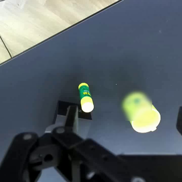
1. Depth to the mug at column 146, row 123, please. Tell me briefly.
From where the picture was taken, the mug at column 146, row 123 is about 512mm away.
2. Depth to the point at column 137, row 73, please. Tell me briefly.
From where the picture was taken, the point at column 137, row 73 is about 566mm away.
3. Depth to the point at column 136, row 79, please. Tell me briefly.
From where the picture was taken, the point at column 136, row 79 is about 576mm away.
